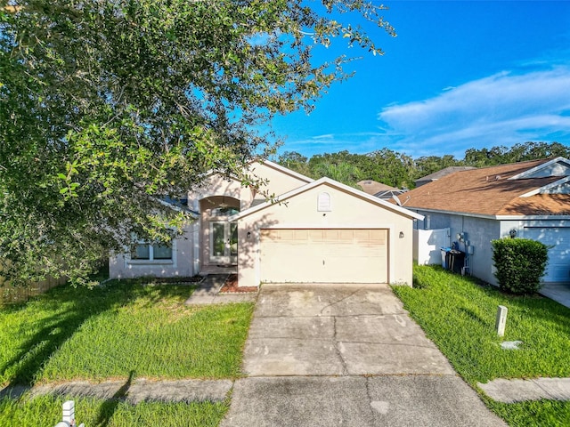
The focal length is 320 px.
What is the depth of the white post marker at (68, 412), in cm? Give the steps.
Edges: (70, 400), (69, 425)
Actual size across the view: about 26.4 cm
Apparent size = sqrt((70 - 69)^2 + (425 - 400)^2) = 25 px
Depth = focal length * actual size / apparent size = 320 * 26.4 / 25 = 337.9 cm
